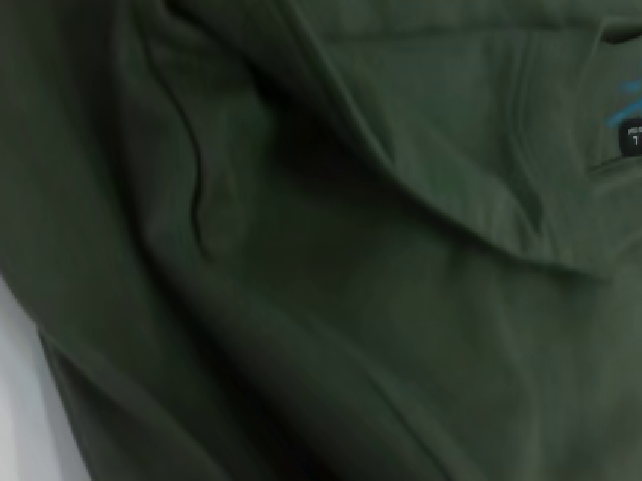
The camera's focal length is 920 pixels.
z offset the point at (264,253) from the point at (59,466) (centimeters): 3.5
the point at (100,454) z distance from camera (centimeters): 19.1
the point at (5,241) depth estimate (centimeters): 19.2
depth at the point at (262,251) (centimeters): 22.5
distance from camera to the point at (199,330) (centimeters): 20.6
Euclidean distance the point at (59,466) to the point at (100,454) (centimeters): 0.9
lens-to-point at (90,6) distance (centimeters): 21.9
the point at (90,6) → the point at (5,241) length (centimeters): 6.3
